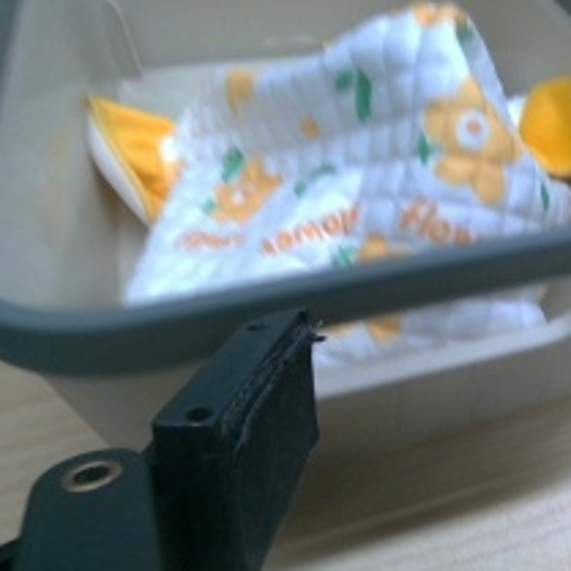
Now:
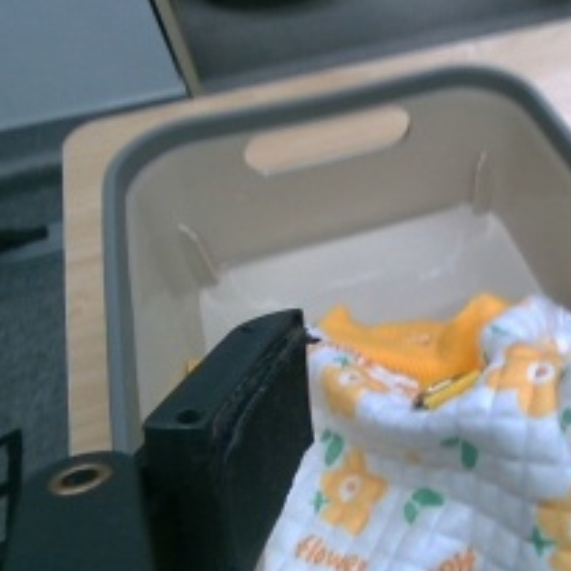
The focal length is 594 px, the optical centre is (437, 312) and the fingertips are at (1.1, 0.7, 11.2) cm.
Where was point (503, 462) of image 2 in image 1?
[395, 80]
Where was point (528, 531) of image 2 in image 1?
[415, 147]
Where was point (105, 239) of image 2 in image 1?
out of view
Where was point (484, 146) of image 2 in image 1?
out of view
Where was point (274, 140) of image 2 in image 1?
out of view
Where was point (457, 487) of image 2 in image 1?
[353, 150]
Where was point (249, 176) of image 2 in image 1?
out of view
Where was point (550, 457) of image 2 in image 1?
[442, 57]
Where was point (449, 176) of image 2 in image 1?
out of view
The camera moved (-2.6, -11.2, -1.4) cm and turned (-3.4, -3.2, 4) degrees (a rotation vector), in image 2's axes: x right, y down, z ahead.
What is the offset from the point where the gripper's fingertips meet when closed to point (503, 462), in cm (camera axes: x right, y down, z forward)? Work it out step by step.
Match in image 1: (395, 80)
Lens distortion: small
With the camera's turn undone = (395, 80) rotated by (3.4, 3.2, -4) degrees = (410, 42)
Shift in y = 42 - 462 = -420 px
Pixels from centre = 42 - 312 = -270 px
Depth = (focal length * move down - pixels from centre * move ahead) / shift = (594 * (-11.2) - (-270) * (-1.4)) / (-420) = (-6652.8 - 378) / (-420) = -7030.8 / (-420) = 16.7 cm
Right of the camera = (x - centre x) * depth / focal length = (503 - 437) * 16.7 / 594 = 1.9 cm
Down from the camera = (y - centre y) * depth / focal length = (462 - 312) * 16.7 / 594 = 4.2 cm
From the fingertips = (right, down, depth) - fingertips = (1.9, 4.2, 16.7) - (1.1, 0.7, 11.2) = (0.8, 3.5, 5.5) cm
Would closing now pinch that exact spot? no
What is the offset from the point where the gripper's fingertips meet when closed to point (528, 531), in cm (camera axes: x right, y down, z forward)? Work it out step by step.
Match in image 1: (415, 147)
Lens distortion: small
With the camera's turn undone = (415, 147) rotated by (3.4, 3.2, -4) degrees = (435, 109)
Shift in y = 109 - 531 = -422 px
Pixels from centre = 109 - 312 = -203 px
Depth = (focal length * move down - pixels from centre * move ahead) / shift = (594 * (-11.2) - (-203) * (-1.4)) / (-422) = (-6652.8 - 284.2) / (-422) = -6937 / (-422) = 16.4 cm
Right of the camera = (x - centre x) * depth / focal length = (528 - 437) * 16.4 / 594 = 2.5 cm
Down from the camera = (y - centre y) * depth / focal length = (531 - 312) * 16.4 / 594 = 6.0 cm
From the fingertips = (right, down, depth) - fingertips = (2.5, 6.0, 16.4) - (1.1, 0.7, 11.2) = (1.4, 5.3, 5.2) cm
Would closing now pinch that exact spot? no
